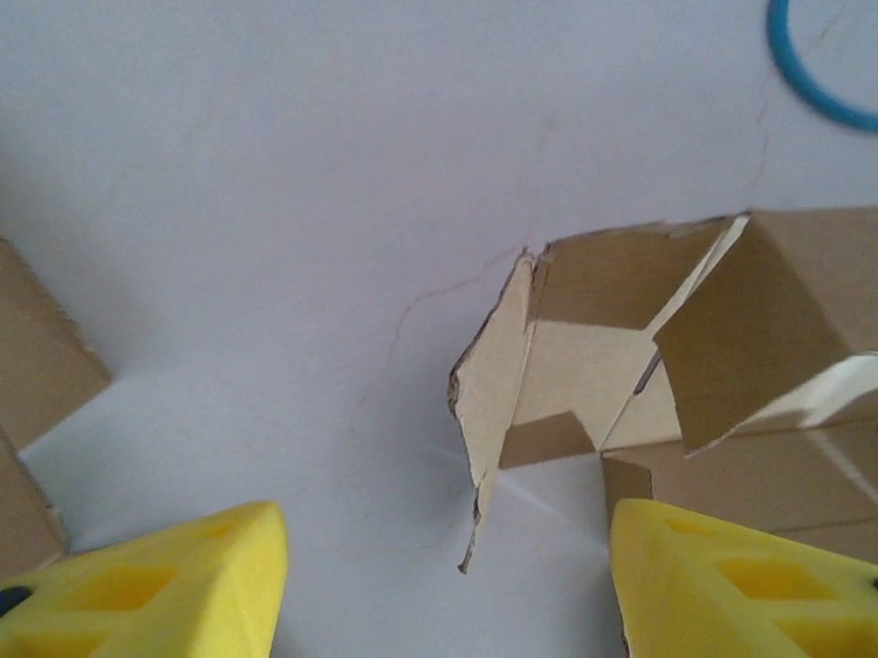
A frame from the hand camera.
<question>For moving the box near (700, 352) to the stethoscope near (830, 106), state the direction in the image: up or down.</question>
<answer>up</answer>
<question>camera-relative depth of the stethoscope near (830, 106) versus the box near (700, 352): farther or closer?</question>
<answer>farther</answer>
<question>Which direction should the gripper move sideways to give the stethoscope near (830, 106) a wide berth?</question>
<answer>left</answer>
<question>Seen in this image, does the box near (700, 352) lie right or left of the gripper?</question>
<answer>right</answer>
